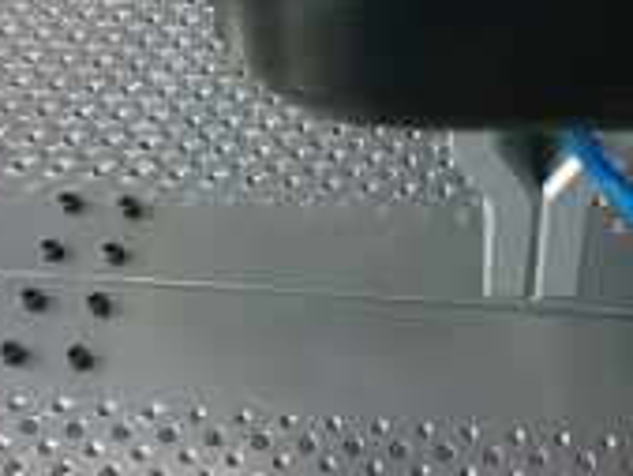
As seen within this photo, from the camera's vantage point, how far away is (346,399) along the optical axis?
51.0 cm

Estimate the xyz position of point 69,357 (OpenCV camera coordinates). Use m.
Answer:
(-0.110, 0.054, 0.533)

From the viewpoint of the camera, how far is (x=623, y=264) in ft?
1.793

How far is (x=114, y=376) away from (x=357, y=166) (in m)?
0.166

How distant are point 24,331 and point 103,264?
49mm

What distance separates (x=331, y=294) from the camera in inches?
21.58

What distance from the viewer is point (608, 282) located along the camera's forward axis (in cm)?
54.1

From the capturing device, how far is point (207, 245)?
1.878ft

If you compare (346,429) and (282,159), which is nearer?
(346,429)

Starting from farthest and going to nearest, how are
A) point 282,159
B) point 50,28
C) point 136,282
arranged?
point 50,28 > point 282,159 > point 136,282

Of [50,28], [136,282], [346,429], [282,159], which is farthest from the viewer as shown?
[50,28]

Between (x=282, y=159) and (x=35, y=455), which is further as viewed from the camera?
(x=282, y=159)

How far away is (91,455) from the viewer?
1.662 ft

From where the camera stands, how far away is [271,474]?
19.27 inches

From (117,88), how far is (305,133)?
0.363ft

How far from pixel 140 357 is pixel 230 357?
41 mm

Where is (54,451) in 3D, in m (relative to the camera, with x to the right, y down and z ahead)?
(-0.110, 0.091, 0.505)

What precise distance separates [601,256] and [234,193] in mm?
190

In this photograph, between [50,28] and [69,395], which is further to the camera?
[50,28]

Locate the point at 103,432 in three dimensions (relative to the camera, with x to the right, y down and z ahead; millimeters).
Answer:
(-91, 84, 510)

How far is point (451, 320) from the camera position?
534 millimetres

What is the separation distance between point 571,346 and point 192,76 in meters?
0.268

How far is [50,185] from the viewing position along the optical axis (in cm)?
60.5
